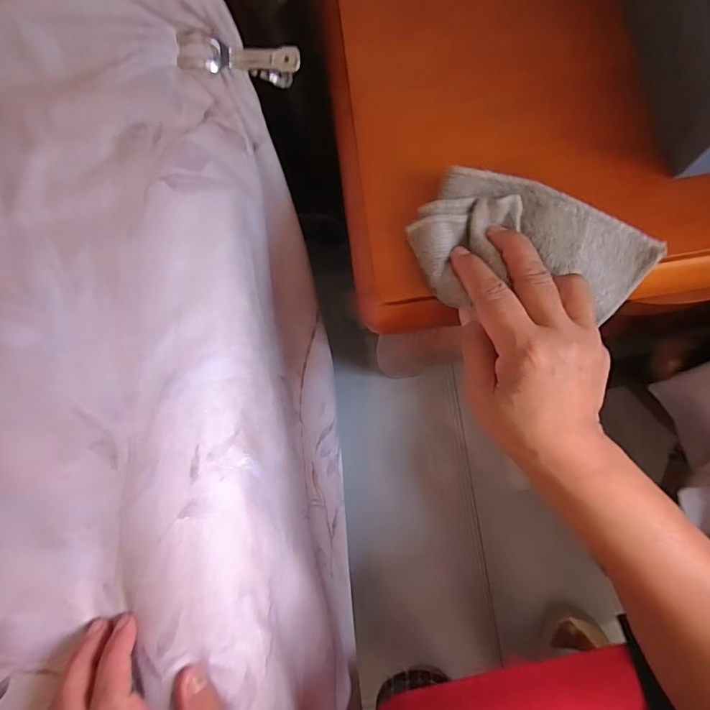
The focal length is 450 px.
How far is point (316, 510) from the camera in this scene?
472 mm

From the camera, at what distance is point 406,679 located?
1.495 ft

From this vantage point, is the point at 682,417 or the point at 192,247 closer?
the point at 192,247

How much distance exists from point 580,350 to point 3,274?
1.117 ft

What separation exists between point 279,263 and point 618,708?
460 millimetres

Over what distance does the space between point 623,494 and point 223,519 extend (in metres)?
0.225

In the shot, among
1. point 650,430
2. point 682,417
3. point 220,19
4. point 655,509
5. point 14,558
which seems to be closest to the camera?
point 655,509

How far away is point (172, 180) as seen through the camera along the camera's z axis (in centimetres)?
28.7

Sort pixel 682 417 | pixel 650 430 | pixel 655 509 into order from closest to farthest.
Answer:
pixel 655 509 → pixel 682 417 → pixel 650 430

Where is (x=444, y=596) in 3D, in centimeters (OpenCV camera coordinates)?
(16.1, 43.3, 81.2)

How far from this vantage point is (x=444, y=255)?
27.5 cm

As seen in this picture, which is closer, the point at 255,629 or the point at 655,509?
the point at 655,509

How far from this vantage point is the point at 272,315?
0.383 metres

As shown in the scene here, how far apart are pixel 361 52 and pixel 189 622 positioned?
38.5 centimetres

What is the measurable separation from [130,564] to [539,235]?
12.10 inches

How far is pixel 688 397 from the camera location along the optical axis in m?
0.436

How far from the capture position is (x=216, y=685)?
25.7 cm

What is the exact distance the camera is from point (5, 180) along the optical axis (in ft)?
0.945

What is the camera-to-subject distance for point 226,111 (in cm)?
31.3

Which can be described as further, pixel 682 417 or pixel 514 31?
pixel 682 417

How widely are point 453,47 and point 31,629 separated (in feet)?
1.521

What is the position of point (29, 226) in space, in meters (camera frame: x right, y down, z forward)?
(-0.207, -0.081, 0.287)

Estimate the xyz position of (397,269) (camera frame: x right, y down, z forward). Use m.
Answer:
(0.028, -0.058, 0.304)
